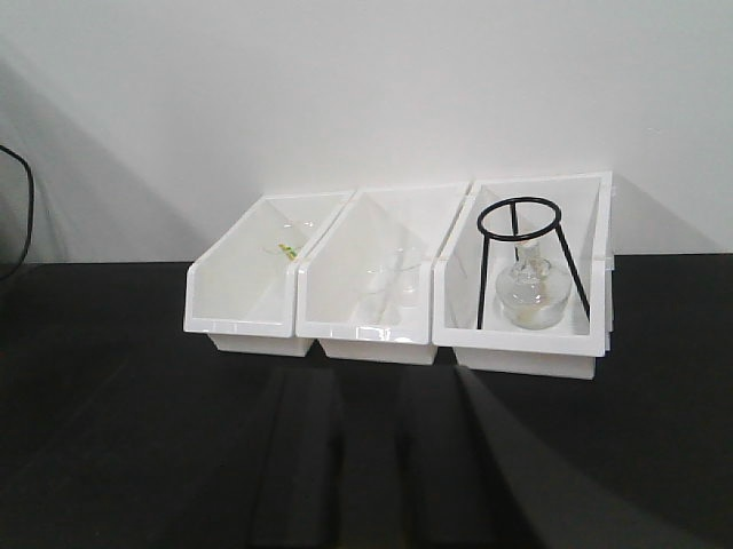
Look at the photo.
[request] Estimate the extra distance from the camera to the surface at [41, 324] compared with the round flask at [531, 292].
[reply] I'd say 33.3 centimeters.
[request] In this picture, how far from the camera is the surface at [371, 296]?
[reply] Its depth is about 74.6 centimeters.
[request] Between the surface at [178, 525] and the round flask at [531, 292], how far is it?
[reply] Approximately 58.4 centimeters.
